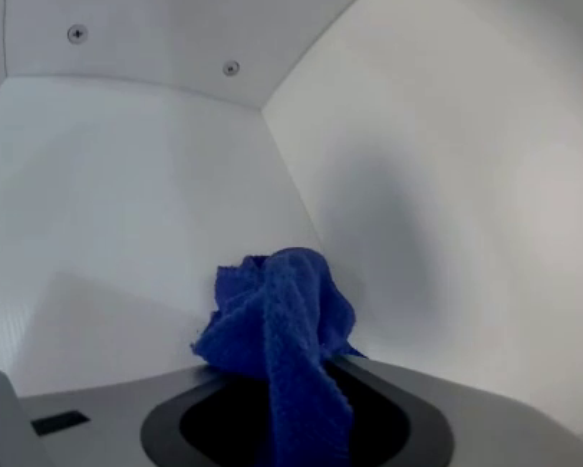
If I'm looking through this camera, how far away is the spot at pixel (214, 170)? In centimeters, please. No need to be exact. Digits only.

17

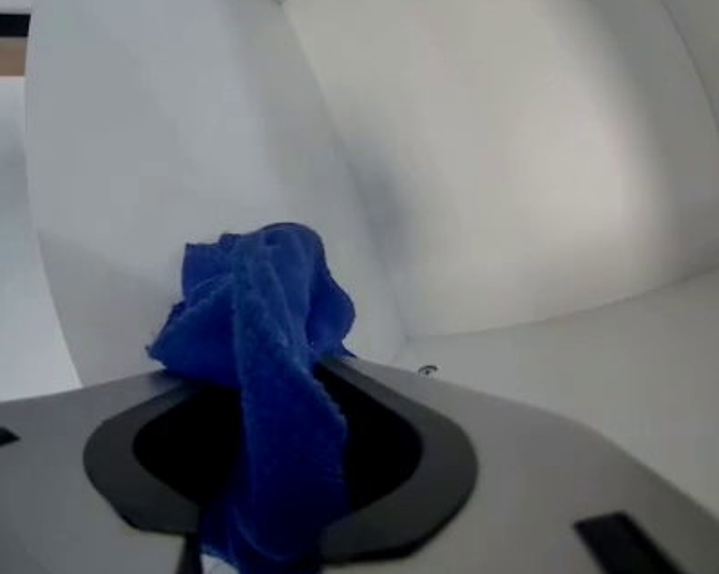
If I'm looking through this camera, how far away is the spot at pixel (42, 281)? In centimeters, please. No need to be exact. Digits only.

7

